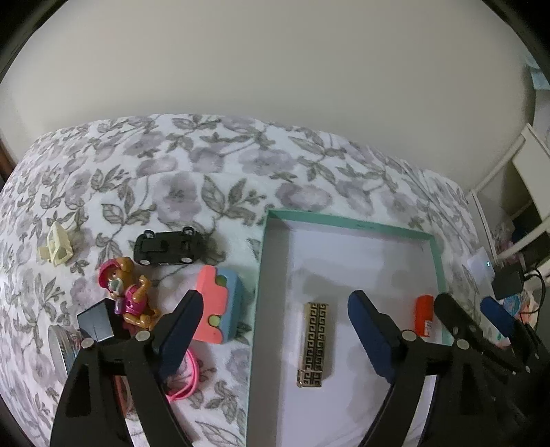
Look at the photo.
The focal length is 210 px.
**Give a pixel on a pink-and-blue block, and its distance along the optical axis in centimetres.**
column 220, row 303, 17.2 centimetres

